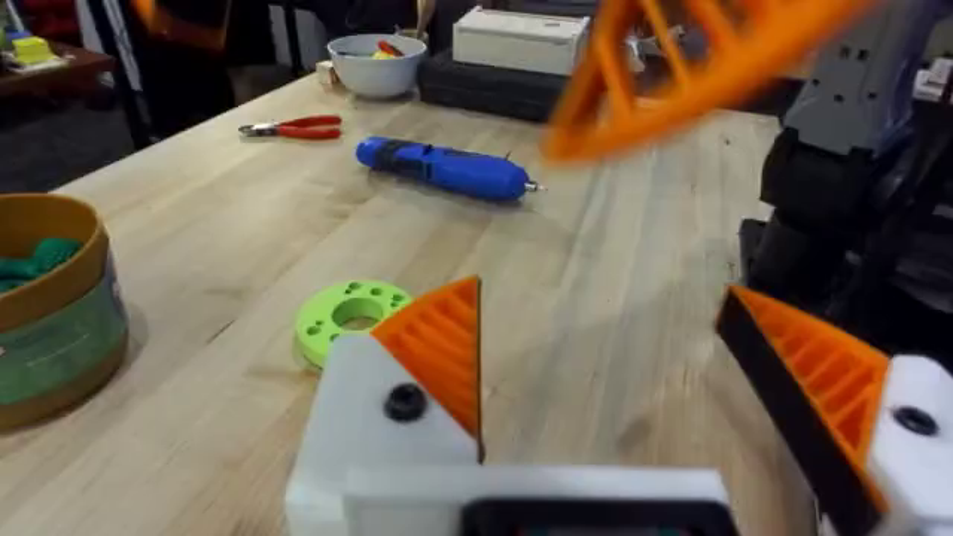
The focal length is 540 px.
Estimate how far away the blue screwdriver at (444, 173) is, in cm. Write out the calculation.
Actual size: about 4.5 cm
Edge pixels: (441, 189), (450, 148)
Size in pixels = sqrt((450 - 441)^2 + (189 - 148)^2) = 42 px
Distance from the camera = focal length * actual size / size in pixels = 540 * 4.5 / 42 = 57.9 cm
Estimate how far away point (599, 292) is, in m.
0.466
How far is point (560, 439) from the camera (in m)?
0.342
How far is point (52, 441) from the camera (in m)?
0.326
